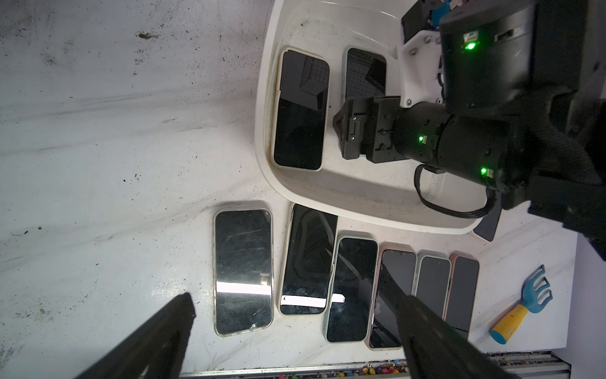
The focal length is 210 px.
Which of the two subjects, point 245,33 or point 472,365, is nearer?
point 472,365

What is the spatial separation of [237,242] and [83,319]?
177 mm

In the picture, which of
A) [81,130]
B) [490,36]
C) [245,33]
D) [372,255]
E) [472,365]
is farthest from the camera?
[372,255]

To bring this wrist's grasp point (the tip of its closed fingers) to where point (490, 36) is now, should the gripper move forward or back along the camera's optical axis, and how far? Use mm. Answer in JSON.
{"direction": "forward", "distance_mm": 30}

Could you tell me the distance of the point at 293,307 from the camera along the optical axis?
29.7 centimetres

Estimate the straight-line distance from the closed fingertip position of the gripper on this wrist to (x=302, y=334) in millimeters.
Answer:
263

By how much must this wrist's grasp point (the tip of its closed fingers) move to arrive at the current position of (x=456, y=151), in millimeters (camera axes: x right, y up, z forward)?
(132, 78, 82)

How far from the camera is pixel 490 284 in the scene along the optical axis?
43.9 cm

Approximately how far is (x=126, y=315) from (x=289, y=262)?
0.196 meters

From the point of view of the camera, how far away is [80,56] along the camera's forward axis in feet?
0.753

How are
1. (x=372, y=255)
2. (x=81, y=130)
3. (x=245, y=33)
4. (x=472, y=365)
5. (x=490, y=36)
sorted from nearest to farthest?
1. (x=472, y=365)
2. (x=490, y=36)
3. (x=81, y=130)
4. (x=245, y=33)
5. (x=372, y=255)

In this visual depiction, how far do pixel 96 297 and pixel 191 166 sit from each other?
6.61 inches

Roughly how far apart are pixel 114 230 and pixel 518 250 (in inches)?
28.91

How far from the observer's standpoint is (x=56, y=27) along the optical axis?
0.732ft

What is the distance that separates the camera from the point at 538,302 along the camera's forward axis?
1.548 feet

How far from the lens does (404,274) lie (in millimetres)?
357

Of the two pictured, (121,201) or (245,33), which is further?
(245,33)

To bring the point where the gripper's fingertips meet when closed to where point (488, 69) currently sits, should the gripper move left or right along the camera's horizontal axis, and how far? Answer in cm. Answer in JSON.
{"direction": "right", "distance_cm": 11.8}

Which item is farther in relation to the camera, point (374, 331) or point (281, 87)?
point (374, 331)

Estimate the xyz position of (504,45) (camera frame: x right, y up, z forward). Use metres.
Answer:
(0.120, 0.077, 0.123)

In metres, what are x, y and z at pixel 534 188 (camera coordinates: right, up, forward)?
(0.160, -0.001, 0.143)

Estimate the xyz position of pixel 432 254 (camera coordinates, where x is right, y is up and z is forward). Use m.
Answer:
(0.246, -0.116, 0.388)

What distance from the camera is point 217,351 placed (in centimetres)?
27.5

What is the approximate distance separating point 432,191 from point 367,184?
0.139m

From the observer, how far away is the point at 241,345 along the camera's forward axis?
0.285 meters

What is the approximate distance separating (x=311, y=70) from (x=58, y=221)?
341mm

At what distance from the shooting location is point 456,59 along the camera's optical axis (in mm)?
140
